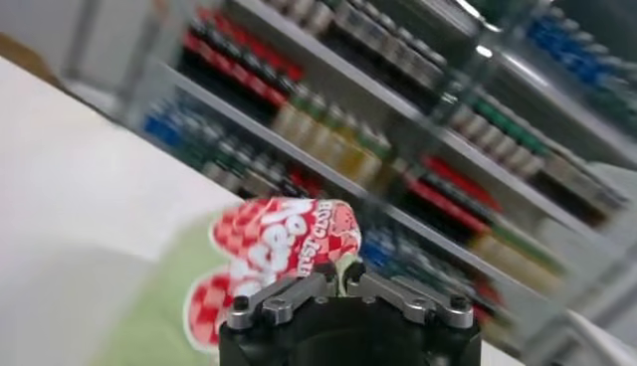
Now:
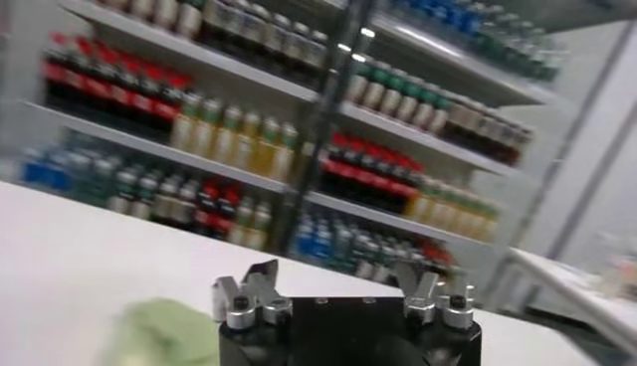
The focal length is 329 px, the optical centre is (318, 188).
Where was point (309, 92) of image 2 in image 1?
[411, 110]
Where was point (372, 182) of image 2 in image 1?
[447, 209]
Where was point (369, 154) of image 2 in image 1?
[452, 181]
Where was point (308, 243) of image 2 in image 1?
[371, 249]
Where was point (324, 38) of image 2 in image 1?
[441, 60]
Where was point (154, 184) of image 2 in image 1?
[247, 159]
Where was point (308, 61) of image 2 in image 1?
[419, 79]
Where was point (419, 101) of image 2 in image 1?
[518, 144]
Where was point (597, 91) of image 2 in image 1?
out of view
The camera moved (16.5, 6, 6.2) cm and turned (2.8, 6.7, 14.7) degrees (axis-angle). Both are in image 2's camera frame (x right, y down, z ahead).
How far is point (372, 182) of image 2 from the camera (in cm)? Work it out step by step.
In image 1: (447, 209)
Lens distortion: small
Corrected for the turn = (447, 209) rotated by (-2.8, -6.7, -14.7) degrees = (408, 196)
Disparity in x = 408 - 372 = 36 px
Pixels from centre = 408 - 318 = 90 px
Depth = (focal length × move right - pixels from centre × move ahead) / disparity = (329 × 16.5 - 90 × 6.2) / 36 = (5428.5 - 558) / 36 = 4870.5 / 36 = 135.3 cm
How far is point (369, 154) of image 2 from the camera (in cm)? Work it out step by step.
In image 1: (452, 181)
Lens distortion: small
Corrected for the turn = (452, 181) rotated by (-2.8, -6.7, -14.7) degrees = (405, 169)
Disparity in x = 405 - 369 = 36 px
Pixels from centre = 405 - 318 = 87 px
Depth = (focal length × move right - pixels from centre × move ahead) / disparity = (329 × 16.5 - 87 × 6.2) / 36 = (5428.5 - 539.4) / 36 = 4889.1 / 36 = 135.8 cm
